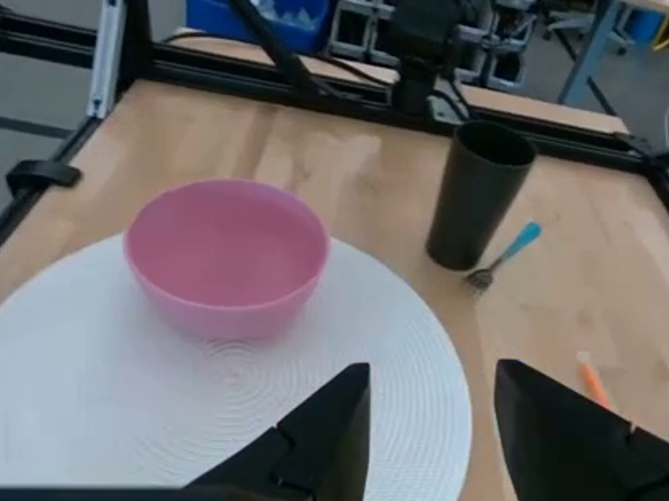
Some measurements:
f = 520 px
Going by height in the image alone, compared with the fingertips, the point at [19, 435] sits lower.
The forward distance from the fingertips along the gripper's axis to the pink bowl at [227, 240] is 34.5 cm.
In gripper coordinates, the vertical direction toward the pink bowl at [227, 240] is down.
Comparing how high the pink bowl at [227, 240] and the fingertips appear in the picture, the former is higher.
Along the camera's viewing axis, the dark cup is 45.2 cm out.
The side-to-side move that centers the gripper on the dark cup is 8.2 cm to the right.
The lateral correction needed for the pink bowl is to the left.
